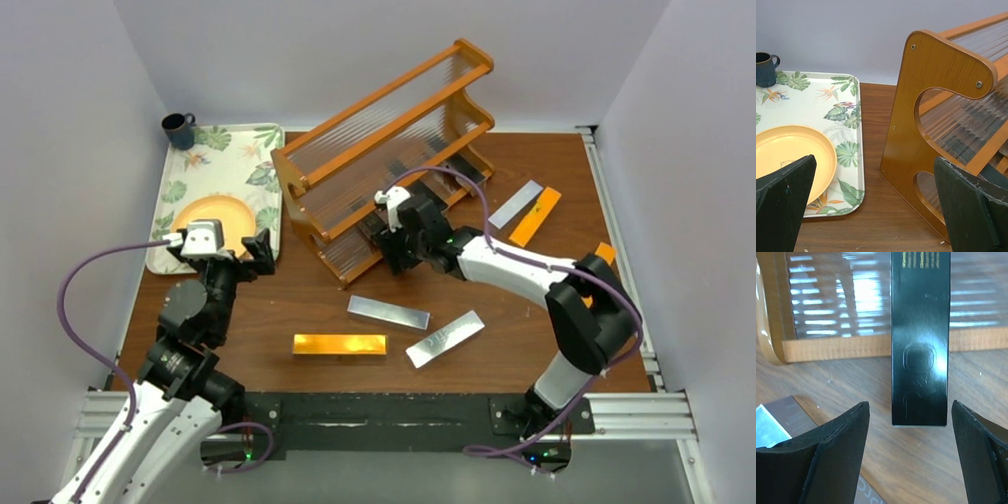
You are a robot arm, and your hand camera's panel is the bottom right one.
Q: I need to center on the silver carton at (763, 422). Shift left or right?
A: Left.
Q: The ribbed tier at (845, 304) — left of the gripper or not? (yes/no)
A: Yes.
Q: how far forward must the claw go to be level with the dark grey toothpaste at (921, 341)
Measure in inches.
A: Approximately 1.1 inches.
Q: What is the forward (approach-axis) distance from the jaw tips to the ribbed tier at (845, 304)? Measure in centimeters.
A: Approximately 10.6 centimeters.
